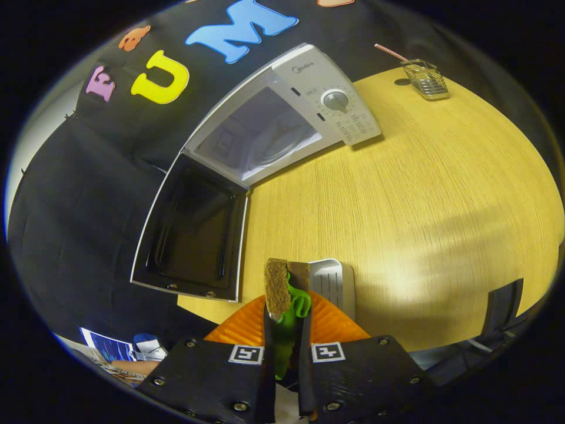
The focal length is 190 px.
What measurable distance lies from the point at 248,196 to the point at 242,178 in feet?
0.226

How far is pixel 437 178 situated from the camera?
227 mm

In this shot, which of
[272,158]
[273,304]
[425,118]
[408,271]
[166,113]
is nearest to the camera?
[273,304]

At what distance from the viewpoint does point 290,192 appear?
0.432 meters

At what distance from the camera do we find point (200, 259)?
1.151 ft

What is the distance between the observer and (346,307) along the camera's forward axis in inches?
8.36

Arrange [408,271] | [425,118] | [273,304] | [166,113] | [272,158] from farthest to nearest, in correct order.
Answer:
[166,113] > [272,158] > [425,118] > [408,271] > [273,304]

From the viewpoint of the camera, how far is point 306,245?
13.41 inches

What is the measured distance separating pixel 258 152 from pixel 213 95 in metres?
0.485

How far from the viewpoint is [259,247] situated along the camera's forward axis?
1.409ft

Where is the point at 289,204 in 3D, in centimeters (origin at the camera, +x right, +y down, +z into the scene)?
(1.5, -2.0, 41.8)

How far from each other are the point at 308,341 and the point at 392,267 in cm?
20.8

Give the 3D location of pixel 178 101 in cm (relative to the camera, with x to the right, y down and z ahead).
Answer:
(-47.2, -58.0, 64.1)

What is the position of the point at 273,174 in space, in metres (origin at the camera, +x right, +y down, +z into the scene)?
(-0.023, -0.116, 0.504)

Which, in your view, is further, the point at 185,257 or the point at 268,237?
the point at 268,237

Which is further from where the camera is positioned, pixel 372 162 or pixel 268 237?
pixel 268 237

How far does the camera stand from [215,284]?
0.353 meters

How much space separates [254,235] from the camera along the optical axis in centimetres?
45.7

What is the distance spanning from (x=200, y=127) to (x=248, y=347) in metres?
0.394

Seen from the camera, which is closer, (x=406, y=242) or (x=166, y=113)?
(x=406, y=242)

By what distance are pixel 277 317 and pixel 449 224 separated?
25.4 cm

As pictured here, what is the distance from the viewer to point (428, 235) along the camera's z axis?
0.679 ft

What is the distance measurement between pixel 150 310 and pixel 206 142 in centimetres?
102.5
